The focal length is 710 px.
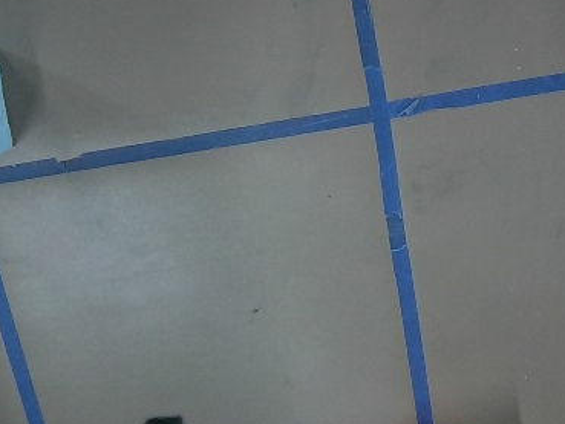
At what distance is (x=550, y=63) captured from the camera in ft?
1.27

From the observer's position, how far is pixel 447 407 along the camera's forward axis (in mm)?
454

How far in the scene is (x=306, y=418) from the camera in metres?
0.46

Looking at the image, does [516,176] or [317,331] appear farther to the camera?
[317,331]

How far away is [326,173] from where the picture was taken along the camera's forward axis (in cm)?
41.6

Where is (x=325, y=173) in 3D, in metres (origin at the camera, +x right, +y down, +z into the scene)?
(0.025, -0.022, 0.416)

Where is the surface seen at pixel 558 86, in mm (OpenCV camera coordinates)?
(156, -71, 391)

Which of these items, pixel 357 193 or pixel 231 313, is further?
pixel 231 313

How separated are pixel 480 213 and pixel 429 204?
0.03 meters

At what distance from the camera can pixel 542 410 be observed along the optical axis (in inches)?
17.73

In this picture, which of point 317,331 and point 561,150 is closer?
point 561,150

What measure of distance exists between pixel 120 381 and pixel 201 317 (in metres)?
0.07

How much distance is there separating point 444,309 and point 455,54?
0.16 m

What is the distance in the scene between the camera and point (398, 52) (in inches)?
15.45

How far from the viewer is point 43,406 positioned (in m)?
0.47

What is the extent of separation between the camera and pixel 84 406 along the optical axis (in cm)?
47.2

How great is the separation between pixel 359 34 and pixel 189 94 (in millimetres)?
102

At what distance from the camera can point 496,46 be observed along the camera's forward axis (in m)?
0.39

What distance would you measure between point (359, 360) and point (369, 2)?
0.22 metres

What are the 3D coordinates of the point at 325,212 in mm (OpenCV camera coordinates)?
(26, 0, 423)

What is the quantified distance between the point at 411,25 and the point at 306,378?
0.23 meters
